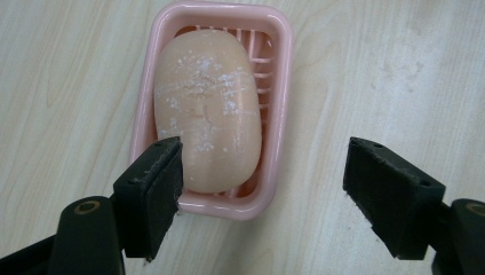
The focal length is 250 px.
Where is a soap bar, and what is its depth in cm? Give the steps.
Pixel: (204, 93)
Edge pixels: (196, 31), (217, 192)
Size in pixels = sqrt((217 - 196)^2 + (192 - 31)^2) = 162 px
True size: about 8.7 cm
Depth = focal length * true size / size in pixels = 250 * 8.7 / 162 = 13.4 cm
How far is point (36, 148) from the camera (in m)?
0.182
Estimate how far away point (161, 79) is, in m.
0.133
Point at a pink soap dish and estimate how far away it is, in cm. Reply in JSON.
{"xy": [255, 23], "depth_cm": 14.7}
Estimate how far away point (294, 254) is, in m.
0.159
